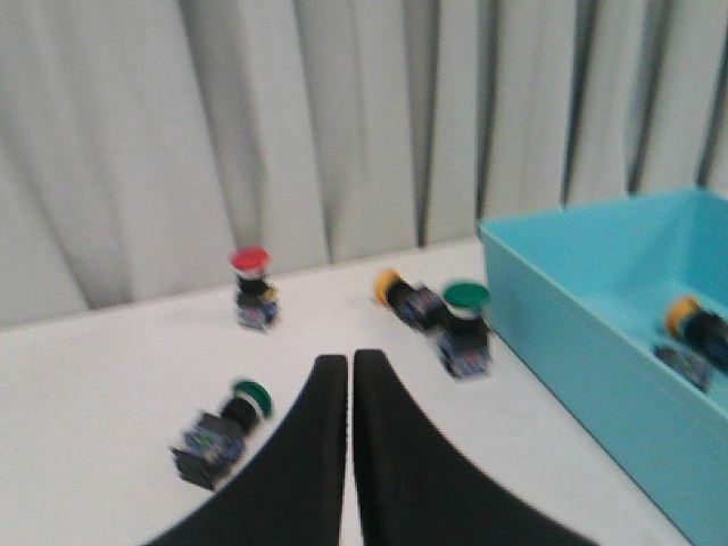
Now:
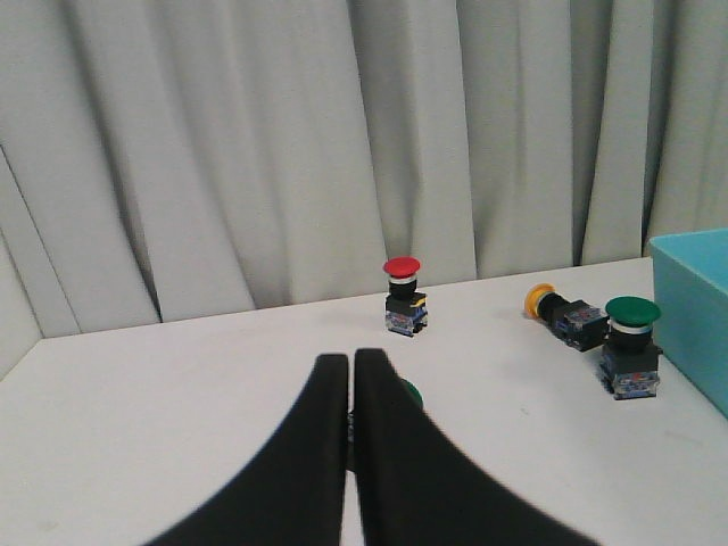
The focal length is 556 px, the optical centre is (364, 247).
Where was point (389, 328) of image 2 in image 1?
[240, 322]
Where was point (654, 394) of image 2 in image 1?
[488, 373]
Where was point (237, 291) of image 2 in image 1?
[67, 292]
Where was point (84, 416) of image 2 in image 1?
out of view
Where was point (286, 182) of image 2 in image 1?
[115, 173]
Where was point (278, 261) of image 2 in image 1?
[113, 258]
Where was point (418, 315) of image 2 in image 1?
[266, 306]
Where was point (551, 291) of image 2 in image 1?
[396, 277]
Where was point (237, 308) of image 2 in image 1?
[68, 310]
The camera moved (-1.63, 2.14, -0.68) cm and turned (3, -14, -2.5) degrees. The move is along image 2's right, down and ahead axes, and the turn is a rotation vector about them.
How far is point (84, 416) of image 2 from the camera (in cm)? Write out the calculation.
In image 1: out of view, so can't triangulate
Estimated depth ≈ 51.4 cm
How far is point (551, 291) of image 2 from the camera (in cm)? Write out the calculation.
In image 1: (396, 277)
Lens distortion: small
Without the rotation = (396, 277) rotated by (-3, 14, 2.5) degrees = (535, 313)
Disparity in y = 313 - 291 = 22 px
Pixels from centre = 313 - 247 = 66 px
Depth = (focal length · move down - pixels from centre · move ahead) / disparity = (556 · 2.14 - 66 · (-0.68)) / 22 = (1189.84 - (-44.88)) / 22 = 1234.72 / 22 = 56.1 cm
